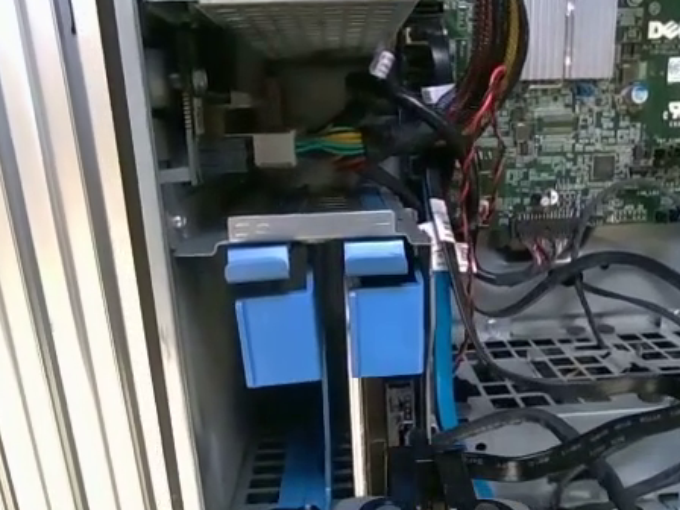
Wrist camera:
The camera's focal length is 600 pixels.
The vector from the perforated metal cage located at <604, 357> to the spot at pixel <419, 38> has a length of 17.7 centimeters.
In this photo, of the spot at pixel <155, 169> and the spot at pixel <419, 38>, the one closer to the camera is the spot at pixel <155, 169>.
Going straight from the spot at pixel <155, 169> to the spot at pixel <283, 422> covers 17.2 centimeters.
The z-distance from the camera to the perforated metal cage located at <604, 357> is 29.0 centimeters.
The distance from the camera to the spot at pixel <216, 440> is 20.5 centimeters.
